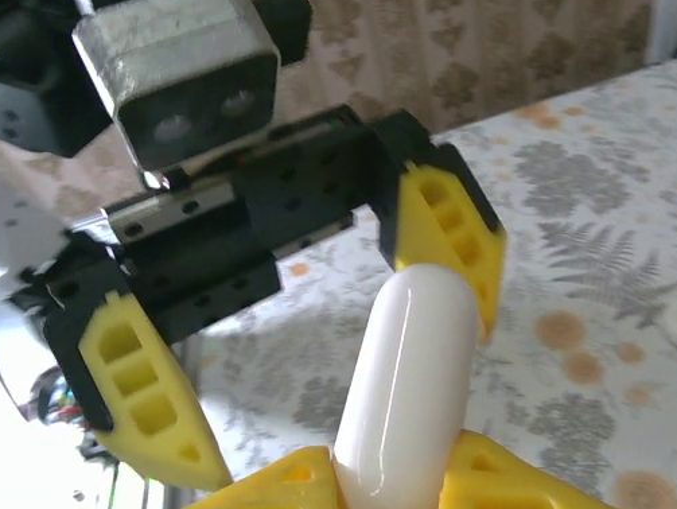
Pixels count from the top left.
Prompt: How far does the white glossy charging case near (x=408, y=396) lie from the point of view of this shot?
A: 5 cm B: 9 cm C: 3 cm D: 15 cm
Response: B

Prompt: The point at (x=135, y=287) is it farther from camera than the point at (x=112, y=461)?
A: Yes B: No
Response: B

Prompt: If I'm looking through this camera, how far away is the point at (x=294, y=296)?
A: 55 cm B: 24 cm C: 36 cm
Response: A

Prompt: What is the Euclidean distance between the white glossy charging case near (x=408, y=396) and the point at (x=599, y=321)?
A: 83 cm B: 40 cm
Response: B

